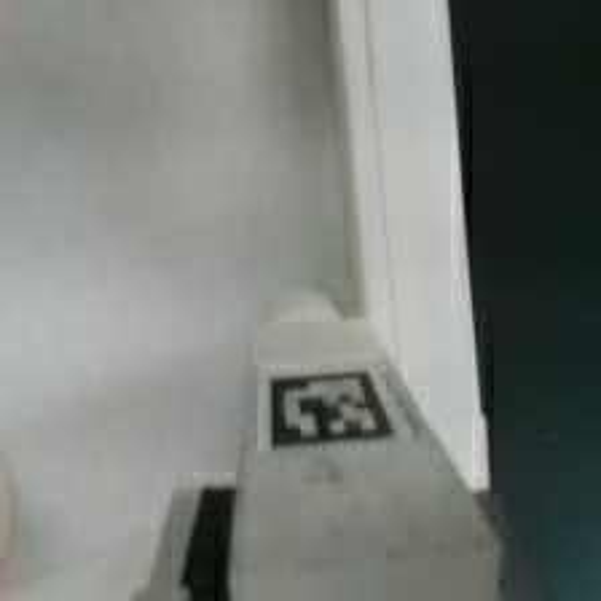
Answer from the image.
how far apart pixel <138, 183> and pixel <476, 240>
[A] 17.0 cm
[B] 11.0 cm
=> [B] 11.0 cm
what is distance between pixel <307, 33> and pixel <205, 256>
[A] 5.1 cm
[B] 2.6 cm
=> [A] 5.1 cm
Tell me how far it is between pixel <170, 264> and pixel <245, 140>. I need it in cm.
=> 3.3 cm
From this vantage point, how far off is pixel <170, 264>?
[A] 13.7 cm
[B] 25.3 cm
=> [A] 13.7 cm
Range to pixel <205, 256>?
[A] 3.0 cm
[B] 1.4 cm
[C] 13.7 cm
[D] 6.4 cm
=> [C] 13.7 cm
Let me know the depth of pixel <138, 183>.
[A] 13.4 cm
[B] 33.3 cm
[C] 21.1 cm
[D] 8.5 cm
=> [A] 13.4 cm
How far is pixel <476, 240> from where the picture was taken?
[A] 7.0 cm
[B] 10.0 cm
[C] 14.1 cm
[D] 20.0 cm
=> [C] 14.1 cm
